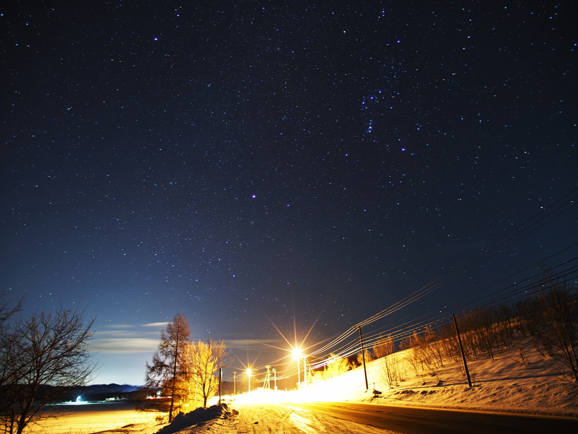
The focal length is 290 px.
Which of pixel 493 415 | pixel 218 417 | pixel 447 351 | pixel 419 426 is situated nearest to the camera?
pixel 419 426

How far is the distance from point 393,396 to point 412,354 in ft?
80.0

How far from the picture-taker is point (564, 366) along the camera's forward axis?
2091 cm

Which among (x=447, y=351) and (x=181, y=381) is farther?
(x=447, y=351)

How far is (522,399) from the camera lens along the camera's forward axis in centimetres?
1695

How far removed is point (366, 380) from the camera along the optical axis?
3791 cm

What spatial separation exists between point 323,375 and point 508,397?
2471 inches

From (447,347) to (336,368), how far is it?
33987mm

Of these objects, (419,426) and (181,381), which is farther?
(181,381)

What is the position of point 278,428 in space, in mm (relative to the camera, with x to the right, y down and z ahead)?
(-435, 8790, 11977)

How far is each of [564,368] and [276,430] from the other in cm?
2247

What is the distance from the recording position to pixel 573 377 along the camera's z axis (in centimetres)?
1838

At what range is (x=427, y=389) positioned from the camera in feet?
86.7

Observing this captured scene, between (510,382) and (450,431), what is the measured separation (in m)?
16.5

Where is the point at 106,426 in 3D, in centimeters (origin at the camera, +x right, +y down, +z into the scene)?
(-2370, 2722, 3728)

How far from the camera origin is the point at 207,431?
1220cm

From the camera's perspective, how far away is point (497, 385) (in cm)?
2141

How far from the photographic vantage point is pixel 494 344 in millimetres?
34156

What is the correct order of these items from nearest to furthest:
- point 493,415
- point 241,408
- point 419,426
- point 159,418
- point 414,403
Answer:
point 419,426
point 493,415
point 414,403
point 241,408
point 159,418

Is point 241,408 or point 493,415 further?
point 241,408

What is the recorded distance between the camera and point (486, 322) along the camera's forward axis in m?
36.2

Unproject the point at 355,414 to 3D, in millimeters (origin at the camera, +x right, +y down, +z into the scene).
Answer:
(3759, 11085, 16141)

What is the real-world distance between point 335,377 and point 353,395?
28.2 metres
